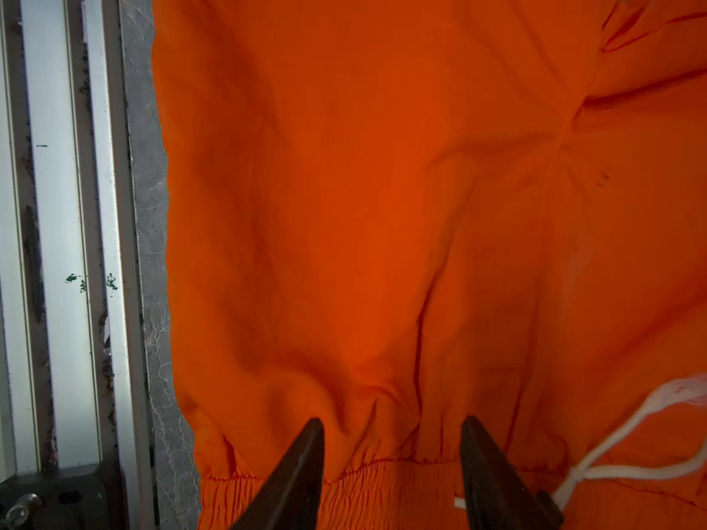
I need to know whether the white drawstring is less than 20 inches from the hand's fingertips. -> yes
